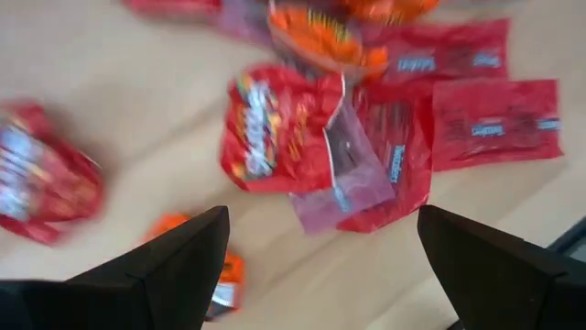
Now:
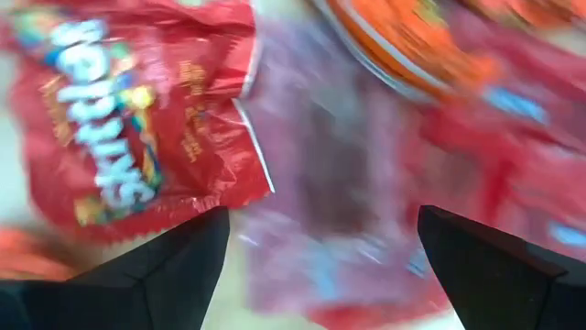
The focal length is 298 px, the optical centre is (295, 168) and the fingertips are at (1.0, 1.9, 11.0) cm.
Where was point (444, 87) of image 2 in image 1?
[367, 70]
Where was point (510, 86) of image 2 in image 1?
[408, 54]
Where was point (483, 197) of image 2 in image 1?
[417, 123]
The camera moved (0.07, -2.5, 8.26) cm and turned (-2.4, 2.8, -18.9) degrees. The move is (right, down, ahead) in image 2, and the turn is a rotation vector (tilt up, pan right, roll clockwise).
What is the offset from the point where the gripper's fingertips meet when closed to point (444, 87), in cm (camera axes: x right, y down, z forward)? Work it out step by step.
Match in image 1: (367, 70)
Lens distortion: small
Without the rotation = (367, 70) rotated by (2.4, -2.8, 18.9) degrees = (383, 84)
Disparity in x = 383 - 444 = -61 px
Pixels from centre = 383 - 295 = 88 px
Depth = (focal length · move right - pixels from centre · move ahead) / disparity = (298 · 0.07 - 88 · 8.26) / (-61) = (20.86 - 726.88) / (-61) = -706.02 / (-61) = 11.6 cm
Right of the camera = (x - centre x) · depth / focal length = (444 - 295) · 11.6 / 298 = 5.8 cm
Down from the camera = (y - centre y) · depth / focal length = (87 - 168) · 11.6 / 298 = -3.2 cm
From the fingertips = (right, down, depth) - fingertips = (5.8, -3.2, 11.6) - (1.0, 1.9, 11.0) = (4.8, -5.1, 0.6) cm
Between the fingers? no
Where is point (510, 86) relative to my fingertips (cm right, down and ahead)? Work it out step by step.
Match in image 1: (408, 54)
Lens distortion: small
Without the rotation = (408, 54) rotated by (2.4, -2.8, 18.9) degrees = (426, 83)
Disparity in x = 426 - 510 = -84 px
Pixels from centre = 426 - 295 = 131 px
Depth = (focal length · move right - pixels from centre · move ahead) / disparity = (298 · 0.07 - 131 · 8.26) / (-84) = (20.86 - 1082.06) / (-84) = -1061.2 / (-84) = 12.6 cm
Right of the camera = (x - centre x) · depth / focal length = (510 - 295) · 12.6 / 298 = 9.1 cm
Down from the camera = (y - centre y) · depth / focal length = (86 - 168) · 12.6 / 298 = -3.5 cm
From the fingertips = (right, down, depth) - fingertips = (9.1, -3.5, 12.6) - (1.0, 1.9, 11.0) = (8.1, -5.4, 1.6) cm
Between the fingers? no
